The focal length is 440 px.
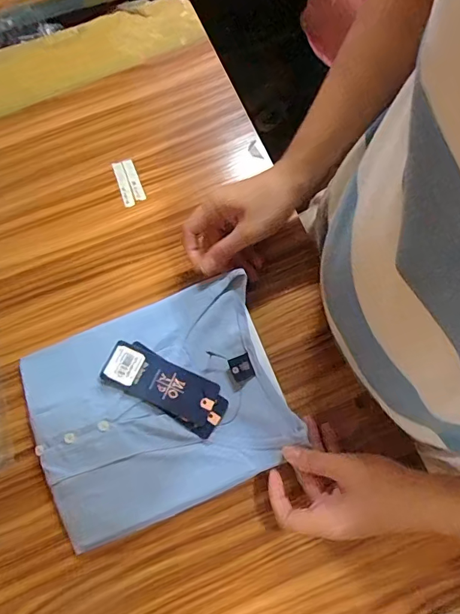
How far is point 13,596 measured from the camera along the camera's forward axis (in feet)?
1.39

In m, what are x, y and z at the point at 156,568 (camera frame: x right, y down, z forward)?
(-0.073, 0.258, 0.433)

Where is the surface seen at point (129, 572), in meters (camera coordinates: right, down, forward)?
(-0.100, 0.262, 0.431)

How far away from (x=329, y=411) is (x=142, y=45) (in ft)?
1.76

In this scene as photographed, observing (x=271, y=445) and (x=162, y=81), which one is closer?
(x=271, y=445)

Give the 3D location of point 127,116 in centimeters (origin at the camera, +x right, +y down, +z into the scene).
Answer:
(-13.5, -25.1, 57.7)

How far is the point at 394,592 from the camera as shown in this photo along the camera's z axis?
0.42 meters

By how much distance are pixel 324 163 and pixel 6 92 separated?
43.8 cm

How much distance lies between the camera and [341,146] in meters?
0.43

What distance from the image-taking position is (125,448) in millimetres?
437

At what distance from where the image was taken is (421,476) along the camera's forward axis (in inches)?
14.81

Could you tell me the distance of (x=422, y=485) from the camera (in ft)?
1.21

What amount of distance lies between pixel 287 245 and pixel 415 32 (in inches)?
9.41

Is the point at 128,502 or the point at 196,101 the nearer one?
the point at 128,502

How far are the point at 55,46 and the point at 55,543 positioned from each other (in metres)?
0.61

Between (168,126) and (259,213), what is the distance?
0.22m

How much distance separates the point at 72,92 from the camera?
58.2 centimetres

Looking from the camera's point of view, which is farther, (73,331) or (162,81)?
(162,81)

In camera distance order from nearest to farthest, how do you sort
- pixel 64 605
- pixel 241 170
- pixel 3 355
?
pixel 64 605, pixel 3 355, pixel 241 170

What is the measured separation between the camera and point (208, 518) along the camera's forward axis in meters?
0.45

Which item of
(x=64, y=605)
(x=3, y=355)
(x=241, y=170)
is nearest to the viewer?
(x=64, y=605)

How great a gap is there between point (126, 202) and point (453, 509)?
46.7cm

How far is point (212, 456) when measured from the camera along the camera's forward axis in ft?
1.41
